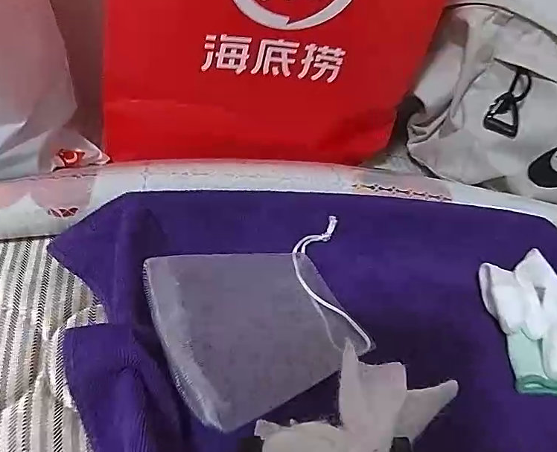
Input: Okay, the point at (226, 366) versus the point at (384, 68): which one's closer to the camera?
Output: The point at (226, 366)
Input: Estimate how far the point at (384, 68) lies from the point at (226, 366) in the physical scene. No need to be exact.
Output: Approximately 244 millimetres
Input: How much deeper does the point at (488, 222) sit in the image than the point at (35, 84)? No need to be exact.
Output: Approximately 70 millimetres
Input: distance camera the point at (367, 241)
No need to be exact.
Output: Approximately 296 millimetres
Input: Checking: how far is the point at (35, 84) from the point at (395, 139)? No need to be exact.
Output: Approximately 313 millimetres
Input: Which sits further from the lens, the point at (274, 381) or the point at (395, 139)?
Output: The point at (395, 139)
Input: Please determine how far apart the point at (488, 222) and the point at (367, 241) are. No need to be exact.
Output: Approximately 106 millimetres
